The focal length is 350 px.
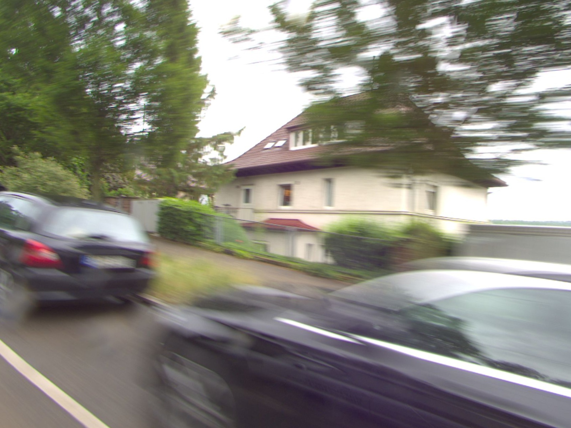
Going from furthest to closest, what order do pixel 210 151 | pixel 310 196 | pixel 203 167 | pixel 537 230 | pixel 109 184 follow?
1. pixel 109 184
2. pixel 203 167
3. pixel 210 151
4. pixel 310 196
5. pixel 537 230

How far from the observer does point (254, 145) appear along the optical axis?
2280 centimetres

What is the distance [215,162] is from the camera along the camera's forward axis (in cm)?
1623

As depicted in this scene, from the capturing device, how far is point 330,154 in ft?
16.6

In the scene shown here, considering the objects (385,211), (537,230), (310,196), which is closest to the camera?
(537,230)

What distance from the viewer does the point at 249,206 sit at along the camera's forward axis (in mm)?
19983

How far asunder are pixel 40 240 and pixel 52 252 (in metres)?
0.18

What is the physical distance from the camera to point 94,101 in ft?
25.1

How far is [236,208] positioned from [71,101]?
1372 centimetres

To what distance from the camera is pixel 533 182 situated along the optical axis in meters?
3.99

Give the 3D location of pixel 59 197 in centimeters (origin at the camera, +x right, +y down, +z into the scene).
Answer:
(-698, -48, 1146)

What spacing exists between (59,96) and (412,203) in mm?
10904

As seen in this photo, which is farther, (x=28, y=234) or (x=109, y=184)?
(x=109, y=184)

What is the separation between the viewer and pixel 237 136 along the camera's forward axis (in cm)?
1811

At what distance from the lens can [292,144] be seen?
19102 millimetres

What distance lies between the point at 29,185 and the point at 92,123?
4822 mm

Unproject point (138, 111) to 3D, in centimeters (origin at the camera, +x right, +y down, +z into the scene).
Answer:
(-314, -213, 787)

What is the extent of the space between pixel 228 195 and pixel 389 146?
17.6 metres

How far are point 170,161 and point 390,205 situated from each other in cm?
797

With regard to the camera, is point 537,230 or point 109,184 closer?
point 537,230

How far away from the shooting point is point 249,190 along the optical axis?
68.5 ft

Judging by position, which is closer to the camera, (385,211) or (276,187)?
(385,211)

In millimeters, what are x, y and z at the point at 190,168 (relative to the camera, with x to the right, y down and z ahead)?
(-4366, -2037, 16792)
